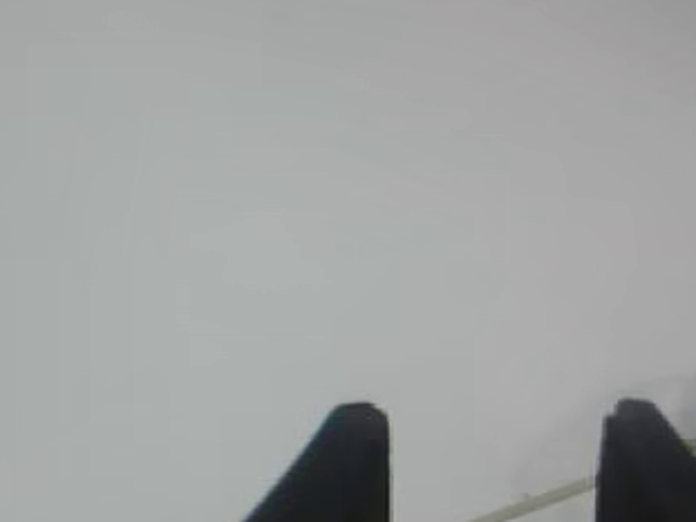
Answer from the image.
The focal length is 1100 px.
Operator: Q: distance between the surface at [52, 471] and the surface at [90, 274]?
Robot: 102mm
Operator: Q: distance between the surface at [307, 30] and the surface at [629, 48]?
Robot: 189mm
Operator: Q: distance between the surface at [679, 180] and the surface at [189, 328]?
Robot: 239mm
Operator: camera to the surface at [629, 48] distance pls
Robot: 628mm
